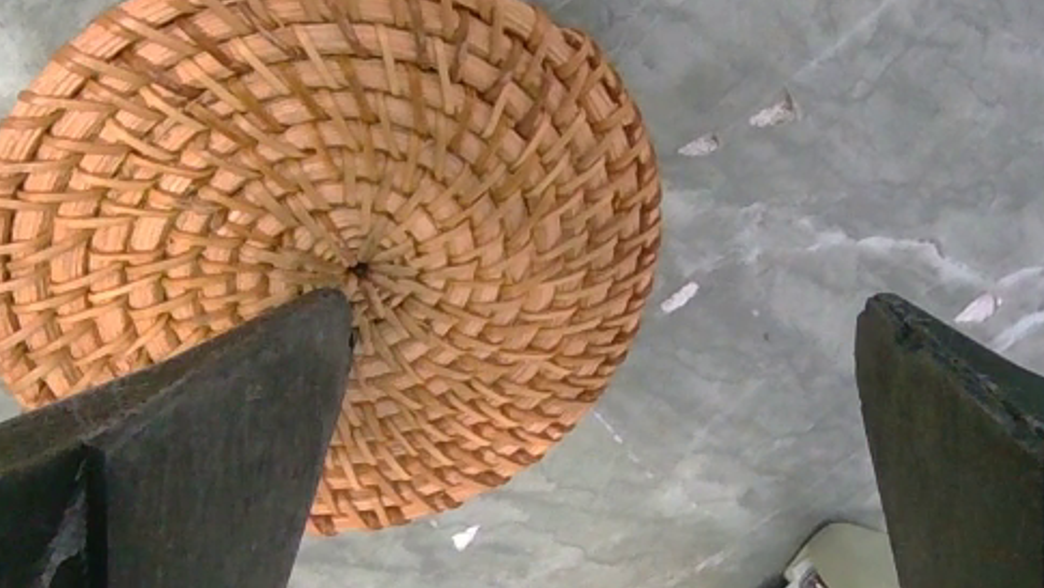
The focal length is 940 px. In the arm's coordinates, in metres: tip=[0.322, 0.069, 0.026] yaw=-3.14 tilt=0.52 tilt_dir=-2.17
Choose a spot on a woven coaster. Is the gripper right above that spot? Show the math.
Woven coaster: at (321, 123)
Going straight down, the gripper lands at: (573, 268)
Error right in the picture ≈ -0.037 m
Error up in the picture ≈ 0.031 m
Picture right, in the arm's axes = (cos(yaw), sin(yaw)) = (cos(-3.14), sin(-3.14)) = (-1.000, -0.002)
Picture up, in the arm's axes = (-sin(yaw), cos(yaw)) = (0.002, -1.000)
Move = error right × picture right + error up × picture up = -0.037 × (-1.000, -0.002) + 0.031 × (0.002, -1.000) = (0.037, -0.031) m
Target = tip + move = (0.322, 0.069) + (0.037, -0.031) = (0.359, 0.038) m
Distance to move = √(0.037² + (-0.031)²) = 0.048 m
Lined up (within 0.02 m)? 0.048 ≥ 0.02, so no
